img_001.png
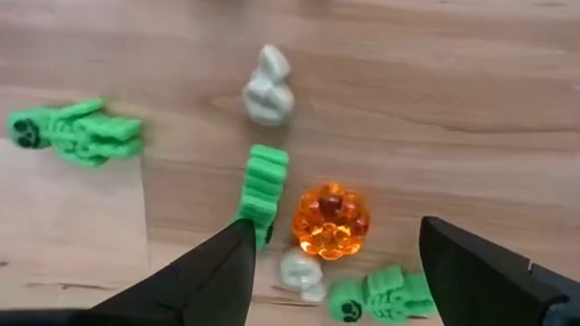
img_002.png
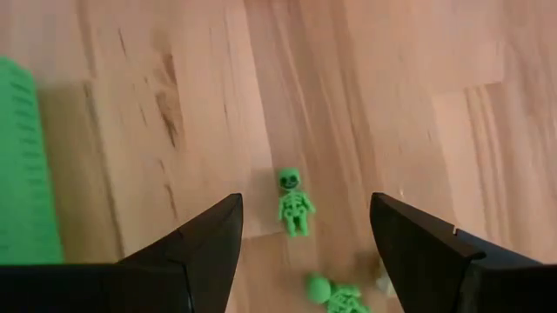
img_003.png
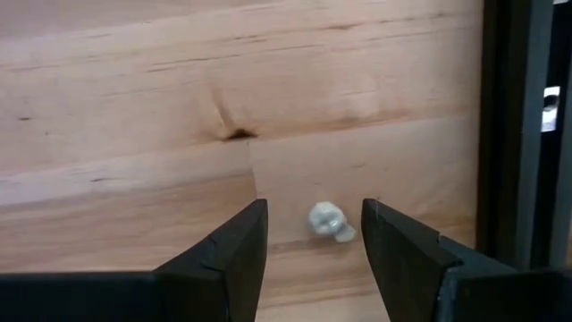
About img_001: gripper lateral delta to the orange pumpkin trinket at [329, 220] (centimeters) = left 0.4
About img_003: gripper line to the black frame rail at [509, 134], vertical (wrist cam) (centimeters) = up 2.9
